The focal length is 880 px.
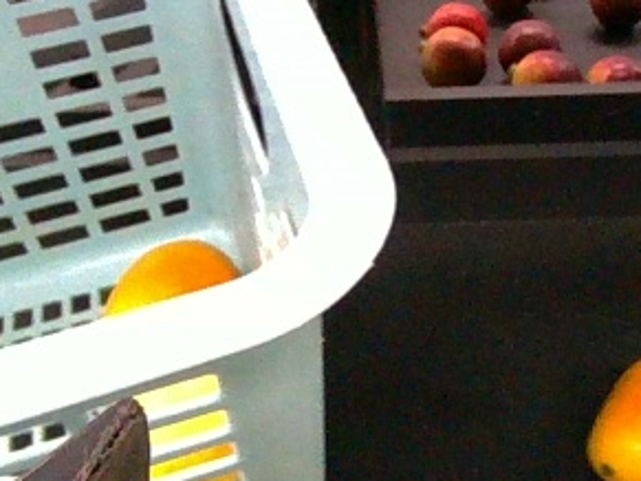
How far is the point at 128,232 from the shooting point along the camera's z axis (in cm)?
43.2

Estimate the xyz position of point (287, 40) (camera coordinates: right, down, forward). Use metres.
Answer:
(-0.008, -0.052, 0.232)

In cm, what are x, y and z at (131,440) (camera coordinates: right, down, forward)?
(-2.0, 2.2, 9.8)

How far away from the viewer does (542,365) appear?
2.053 ft

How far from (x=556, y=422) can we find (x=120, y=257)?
0.320 m

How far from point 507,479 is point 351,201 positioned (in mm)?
423

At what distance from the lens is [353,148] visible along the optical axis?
0.194 meters

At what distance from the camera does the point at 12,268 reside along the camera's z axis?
1.414 feet

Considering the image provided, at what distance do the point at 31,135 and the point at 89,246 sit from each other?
5.8cm

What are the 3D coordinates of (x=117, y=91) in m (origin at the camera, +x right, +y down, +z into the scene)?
(-0.086, -0.064, 0.391)

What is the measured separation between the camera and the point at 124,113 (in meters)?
0.397

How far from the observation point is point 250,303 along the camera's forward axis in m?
0.165

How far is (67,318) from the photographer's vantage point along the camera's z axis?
16.24 inches

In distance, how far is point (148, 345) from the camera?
0.521ft

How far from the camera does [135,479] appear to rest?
99 mm
